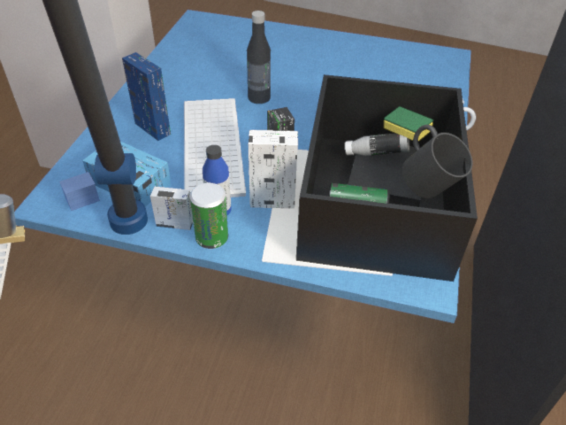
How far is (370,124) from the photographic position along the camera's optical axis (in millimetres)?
1308

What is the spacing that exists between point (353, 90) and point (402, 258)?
42.2cm

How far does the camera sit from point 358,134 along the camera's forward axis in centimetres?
133.3

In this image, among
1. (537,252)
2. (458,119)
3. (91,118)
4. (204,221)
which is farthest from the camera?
(537,252)

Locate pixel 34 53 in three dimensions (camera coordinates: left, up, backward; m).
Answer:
(0.919, 0.586, -2.079)

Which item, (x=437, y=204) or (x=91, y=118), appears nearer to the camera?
(x=91, y=118)

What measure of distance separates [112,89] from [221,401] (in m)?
1.187

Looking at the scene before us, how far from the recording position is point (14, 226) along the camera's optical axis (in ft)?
1.650

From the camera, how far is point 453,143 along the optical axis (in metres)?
1.058

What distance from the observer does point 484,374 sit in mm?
1640

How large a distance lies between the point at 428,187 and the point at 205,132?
0.566 m

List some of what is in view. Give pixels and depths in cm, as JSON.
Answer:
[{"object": "block", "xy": [80, 191], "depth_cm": 115.5}]

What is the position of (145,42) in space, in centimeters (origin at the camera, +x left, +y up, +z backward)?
(52.8, 65.1, -216.4)

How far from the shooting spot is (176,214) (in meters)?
1.114

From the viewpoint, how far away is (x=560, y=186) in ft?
4.205

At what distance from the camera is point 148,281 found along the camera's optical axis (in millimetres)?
2079

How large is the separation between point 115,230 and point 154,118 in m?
0.309

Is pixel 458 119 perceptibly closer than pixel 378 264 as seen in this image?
No
